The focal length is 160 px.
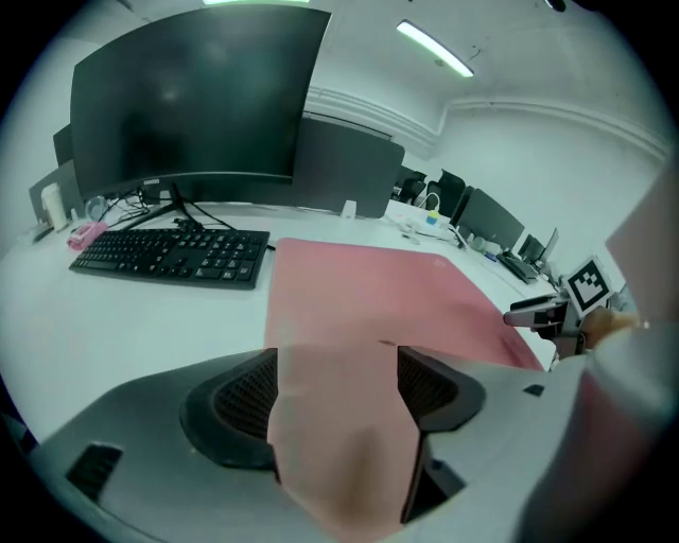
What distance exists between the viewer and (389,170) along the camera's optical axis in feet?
1.373

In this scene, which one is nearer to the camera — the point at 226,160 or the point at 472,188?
the point at 226,160

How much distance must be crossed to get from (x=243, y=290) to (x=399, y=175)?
12.018 feet

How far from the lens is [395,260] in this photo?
324mm

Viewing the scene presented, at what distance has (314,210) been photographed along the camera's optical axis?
47.5 cm

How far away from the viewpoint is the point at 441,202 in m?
1.349

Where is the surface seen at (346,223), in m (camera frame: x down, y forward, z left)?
(-0.137, 0.450, -0.012)

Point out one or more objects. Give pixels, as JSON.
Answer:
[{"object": "dark monitor", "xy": [191, 107]}]

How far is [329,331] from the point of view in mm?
162

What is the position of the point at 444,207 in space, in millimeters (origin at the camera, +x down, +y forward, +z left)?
(-631, 1380, -1011)

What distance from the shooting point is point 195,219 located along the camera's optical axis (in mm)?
296

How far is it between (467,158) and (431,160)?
0.992 metres

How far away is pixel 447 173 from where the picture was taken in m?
1.199

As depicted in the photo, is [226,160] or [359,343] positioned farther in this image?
[226,160]

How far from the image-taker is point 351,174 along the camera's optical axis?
40.7 centimetres

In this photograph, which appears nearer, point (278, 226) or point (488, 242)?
point (278, 226)

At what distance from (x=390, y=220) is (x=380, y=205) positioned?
0.102m

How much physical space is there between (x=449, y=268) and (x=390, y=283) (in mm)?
218
